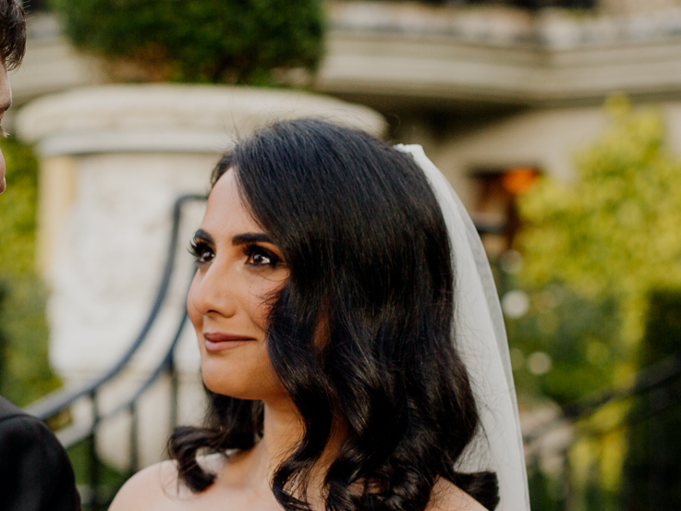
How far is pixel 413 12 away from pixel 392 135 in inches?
39.9

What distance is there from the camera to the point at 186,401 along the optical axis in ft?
21.2

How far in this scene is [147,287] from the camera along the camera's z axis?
6737mm

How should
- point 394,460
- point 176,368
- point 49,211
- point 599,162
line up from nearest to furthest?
point 394,460
point 176,368
point 49,211
point 599,162

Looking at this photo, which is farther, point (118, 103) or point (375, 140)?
point (118, 103)

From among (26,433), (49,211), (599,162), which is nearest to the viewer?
(26,433)

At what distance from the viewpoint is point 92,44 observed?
22.2ft

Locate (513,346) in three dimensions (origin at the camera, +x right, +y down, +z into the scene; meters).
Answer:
(0.99, 0.53, 9.50)

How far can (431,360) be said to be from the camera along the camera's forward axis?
2.24 meters

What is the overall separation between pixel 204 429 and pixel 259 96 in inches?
161

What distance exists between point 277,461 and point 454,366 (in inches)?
12.1

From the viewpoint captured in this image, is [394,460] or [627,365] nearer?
[394,460]

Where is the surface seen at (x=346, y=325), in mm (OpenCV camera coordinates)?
(7, 93, 2174)

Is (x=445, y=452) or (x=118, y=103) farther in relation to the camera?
(x=118, y=103)

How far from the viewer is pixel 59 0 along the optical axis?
6893 mm

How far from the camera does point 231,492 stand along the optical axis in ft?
8.03

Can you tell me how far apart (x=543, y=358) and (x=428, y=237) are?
7.59 metres

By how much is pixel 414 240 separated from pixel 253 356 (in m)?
0.27

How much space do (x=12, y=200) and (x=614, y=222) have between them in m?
4.72

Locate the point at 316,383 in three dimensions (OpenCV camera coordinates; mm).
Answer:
(-32, 169, 2162)

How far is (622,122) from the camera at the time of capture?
43.1 feet

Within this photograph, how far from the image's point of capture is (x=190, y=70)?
6744mm

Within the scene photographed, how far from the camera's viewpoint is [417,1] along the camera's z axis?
15.9m
